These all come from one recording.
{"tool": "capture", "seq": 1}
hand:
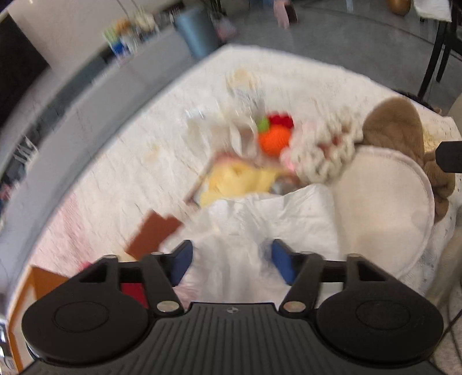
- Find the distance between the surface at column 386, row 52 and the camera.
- about 82.8 cm
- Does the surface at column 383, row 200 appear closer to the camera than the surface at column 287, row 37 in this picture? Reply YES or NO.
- YES
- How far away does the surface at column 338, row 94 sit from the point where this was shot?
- about 26.2 cm
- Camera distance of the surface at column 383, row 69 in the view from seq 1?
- about 77.5 cm
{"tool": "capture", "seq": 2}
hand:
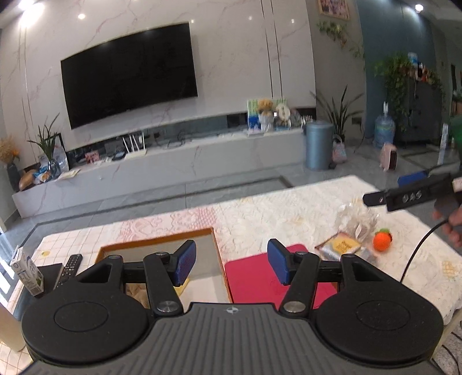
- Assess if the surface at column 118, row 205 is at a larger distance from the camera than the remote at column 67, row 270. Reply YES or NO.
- YES
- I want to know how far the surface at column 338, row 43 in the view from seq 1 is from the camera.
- about 97.7 cm
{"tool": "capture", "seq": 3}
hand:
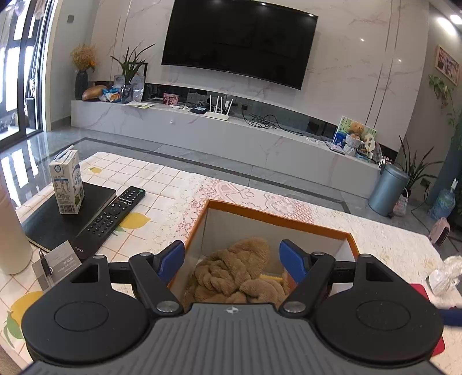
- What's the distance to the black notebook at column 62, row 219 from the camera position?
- about 29.7 cm
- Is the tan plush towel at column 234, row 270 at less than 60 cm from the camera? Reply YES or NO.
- YES
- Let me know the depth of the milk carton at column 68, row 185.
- about 28.6 cm
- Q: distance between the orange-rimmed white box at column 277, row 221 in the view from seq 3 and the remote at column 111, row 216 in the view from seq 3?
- about 28.2 cm
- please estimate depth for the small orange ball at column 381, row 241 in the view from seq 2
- about 36.0 cm
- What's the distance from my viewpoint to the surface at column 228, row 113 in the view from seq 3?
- about 169.6 cm
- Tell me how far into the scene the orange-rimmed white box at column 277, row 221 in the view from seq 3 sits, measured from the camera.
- about 27.3 cm
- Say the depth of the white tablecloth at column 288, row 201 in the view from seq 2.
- about 59.1 cm
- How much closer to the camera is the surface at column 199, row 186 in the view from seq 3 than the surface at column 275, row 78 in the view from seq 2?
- 123.0 cm
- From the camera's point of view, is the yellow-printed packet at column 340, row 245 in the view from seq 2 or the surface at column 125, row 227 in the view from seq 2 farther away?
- the surface at column 125, row 227 in the view from seq 2
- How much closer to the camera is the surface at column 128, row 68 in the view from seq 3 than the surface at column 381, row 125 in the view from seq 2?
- 44.7 cm
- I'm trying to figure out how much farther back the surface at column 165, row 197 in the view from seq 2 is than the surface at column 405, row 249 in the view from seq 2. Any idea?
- about 124.1 cm
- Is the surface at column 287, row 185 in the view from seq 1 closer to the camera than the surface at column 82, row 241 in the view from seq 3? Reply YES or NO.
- YES
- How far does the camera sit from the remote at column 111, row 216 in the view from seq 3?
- about 34.1 cm
